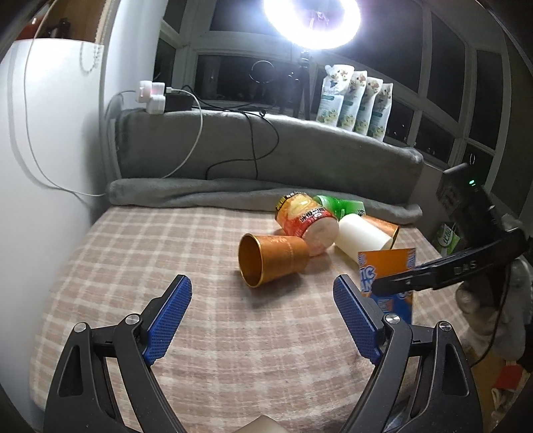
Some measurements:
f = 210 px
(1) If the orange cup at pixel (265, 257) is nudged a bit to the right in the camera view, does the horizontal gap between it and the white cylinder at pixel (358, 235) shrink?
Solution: yes
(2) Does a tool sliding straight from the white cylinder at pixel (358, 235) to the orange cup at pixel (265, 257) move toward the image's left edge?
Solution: yes
